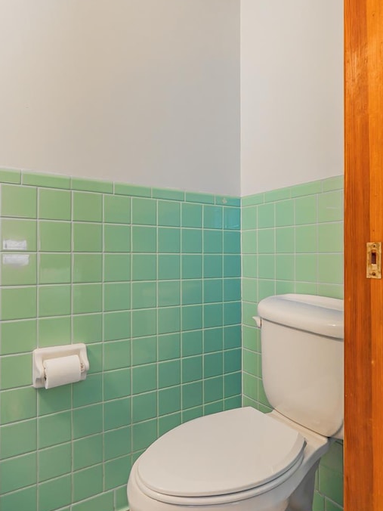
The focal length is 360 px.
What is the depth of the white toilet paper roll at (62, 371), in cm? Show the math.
Opposite edges: (44, 374), (81, 368)
True size ≈ 12.0 cm
Apparent size = sqrt((81 - 44)^2 + (374 - 368)^2) = 37 px
Distance = focal length * true size / apparent size = 360 * 12.0 / 37 = 116.8 cm
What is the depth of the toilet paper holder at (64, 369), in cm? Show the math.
Opposite edges: (32, 366), (89, 366)
True size ≈ 18.5 cm
Apparent size = 89 - 32 = 57 px
Distance = focal length * true size / apparent size = 360 * 18.5 / 57 = 116.8 cm
